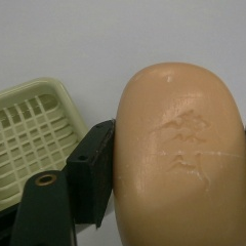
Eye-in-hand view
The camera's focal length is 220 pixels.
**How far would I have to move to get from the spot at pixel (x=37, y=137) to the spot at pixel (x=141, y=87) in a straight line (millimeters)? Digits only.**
132

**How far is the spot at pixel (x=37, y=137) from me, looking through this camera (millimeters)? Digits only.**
197

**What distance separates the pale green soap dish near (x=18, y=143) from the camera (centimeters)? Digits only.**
19.5

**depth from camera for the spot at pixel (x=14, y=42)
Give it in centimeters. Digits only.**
28.1

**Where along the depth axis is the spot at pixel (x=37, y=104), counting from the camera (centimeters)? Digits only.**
21.4

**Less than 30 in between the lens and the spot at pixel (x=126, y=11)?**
yes

